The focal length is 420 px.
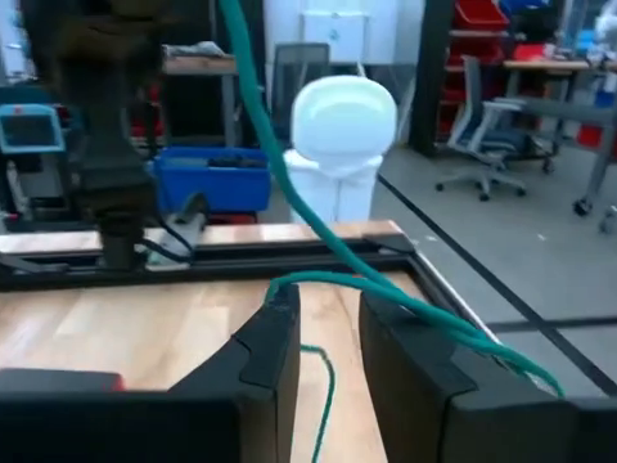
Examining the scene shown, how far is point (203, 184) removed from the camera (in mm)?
1834

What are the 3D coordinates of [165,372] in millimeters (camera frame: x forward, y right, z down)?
(366, -129, 126)

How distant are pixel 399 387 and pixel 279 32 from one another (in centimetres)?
464.2

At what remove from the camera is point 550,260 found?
226.5 cm

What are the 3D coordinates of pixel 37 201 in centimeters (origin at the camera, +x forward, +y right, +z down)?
(228.2, -153.4, -17.2)

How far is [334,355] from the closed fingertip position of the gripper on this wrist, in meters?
0.301

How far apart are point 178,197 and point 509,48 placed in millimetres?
3375

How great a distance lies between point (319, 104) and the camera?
159.9 cm

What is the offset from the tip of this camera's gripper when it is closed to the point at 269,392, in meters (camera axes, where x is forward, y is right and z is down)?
(-0.052, -0.012, 0.003)

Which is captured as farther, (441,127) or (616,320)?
(441,127)

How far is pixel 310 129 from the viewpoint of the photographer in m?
1.646

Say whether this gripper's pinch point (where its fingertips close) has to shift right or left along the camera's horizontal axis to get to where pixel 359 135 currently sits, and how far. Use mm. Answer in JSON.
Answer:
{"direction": "right", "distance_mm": 194}

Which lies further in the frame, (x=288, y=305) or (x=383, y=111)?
(x=383, y=111)

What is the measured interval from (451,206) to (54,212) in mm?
2589

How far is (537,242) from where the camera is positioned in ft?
8.116

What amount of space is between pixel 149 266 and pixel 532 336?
1.607m

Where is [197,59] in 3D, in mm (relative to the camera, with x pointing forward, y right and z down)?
(2055, -558, -858)

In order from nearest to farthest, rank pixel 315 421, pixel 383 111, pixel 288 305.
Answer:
pixel 288 305
pixel 315 421
pixel 383 111

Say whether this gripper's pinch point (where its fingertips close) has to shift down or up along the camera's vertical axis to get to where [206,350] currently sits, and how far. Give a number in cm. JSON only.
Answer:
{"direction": "down", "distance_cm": 9.5}

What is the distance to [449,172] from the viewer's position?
3830mm

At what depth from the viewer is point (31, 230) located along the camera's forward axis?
2206mm

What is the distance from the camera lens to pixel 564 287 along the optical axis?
200.9 cm

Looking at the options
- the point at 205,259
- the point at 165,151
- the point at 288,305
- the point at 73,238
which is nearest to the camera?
the point at 288,305

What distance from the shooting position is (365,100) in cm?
162.3

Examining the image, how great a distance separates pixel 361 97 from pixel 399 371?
1645mm

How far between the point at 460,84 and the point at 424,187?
1.439 metres

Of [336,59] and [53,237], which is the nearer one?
[53,237]
